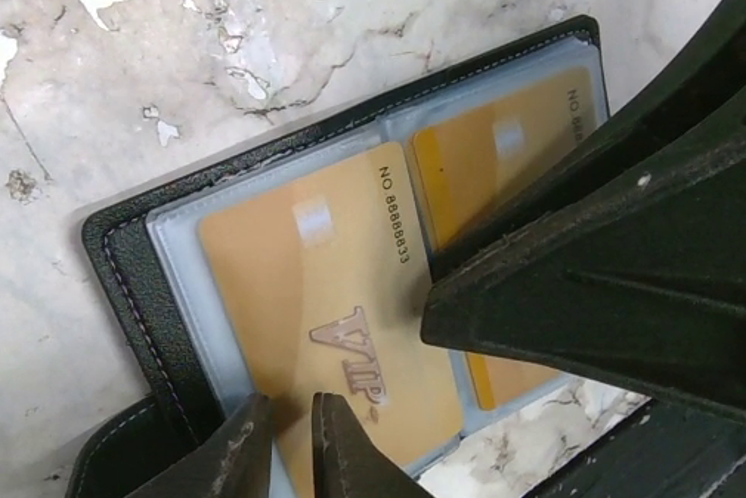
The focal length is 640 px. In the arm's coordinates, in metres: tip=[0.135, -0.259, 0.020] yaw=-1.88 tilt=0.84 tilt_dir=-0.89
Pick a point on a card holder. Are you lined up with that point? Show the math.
Card holder: at (121, 282)
Going straight down, the gripper lands at: (284, 402)
Offset right in the image ≈ -0.036 m
Offset up in the image ≈ 0.030 m
Image right, in the arm's axes = (cos(yaw), sin(yaw)) = (cos(-1.88), sin(-1.88)) = (-0.304, -0.953)
Image up, in the arm's axes = (-sin(yaw), cos(yaw)) = (0.953, -0.304)
Move = offset right * image right + offset up * image up = -0.036 * (-0.304, -0.953) + 0.030 * (0.953, -0.304) = (0.040, 0.025) m
New position = tip + move = (0.135, -0.259) + (0.040, 0.025) = (0.175, -0.234) m
Distance to move = sqrt(0.040^2 + 0.025^2) = 0.047 m
Lined up (within 0.02 m)? 0.047 >= 0.02, so no
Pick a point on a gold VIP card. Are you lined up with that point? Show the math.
Gold VIP card: at (328, 290)
Going straight down, the gripper lands at: (284, 402)
Offset right in the image ≈ 0.010 m
Offset up in the image ≈ 0.026 m
Image right, in the arm's axes = (cos(yaw), sin(yaw)) = (cos(-1.88), sin(-1.88)) = (-0.304, -0.953)
Image up, in the arm's axes = (-sin(yaw), cos(yaw)) = (0.953, -0.304)
Move = offset right * image right + offset up * image up = 0.010 * (-0.304, -0.953) + 0.026 * (0.953, -0.304) = (0.022, -0.017) m
New position = tip + move = (0.135, -0.259) + (0.022, -0.017) = (0.157, -0.276) m
Distance to move = sqrt(0.022^2 + (-0.017)^2) = 0.028 m
Lined up (within 0.02 m)? 0.028 >= 0.02, so no
